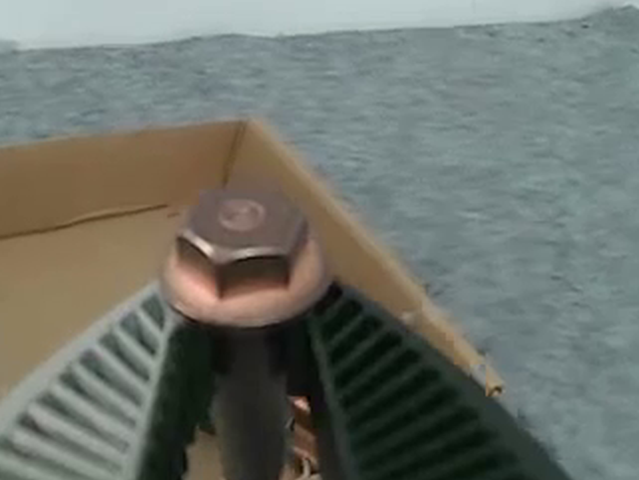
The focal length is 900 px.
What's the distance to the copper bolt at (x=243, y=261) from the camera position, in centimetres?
Looks like 11.0 cm.
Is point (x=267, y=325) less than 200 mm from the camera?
Yes.
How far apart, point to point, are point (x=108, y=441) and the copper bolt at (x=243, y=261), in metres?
They're about 0.027 m apart.
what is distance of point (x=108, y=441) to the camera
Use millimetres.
Roughly 94 mm.
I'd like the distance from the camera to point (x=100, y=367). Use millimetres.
About 106 mm from the camera.
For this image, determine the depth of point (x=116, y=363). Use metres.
Close to 0.105 m.
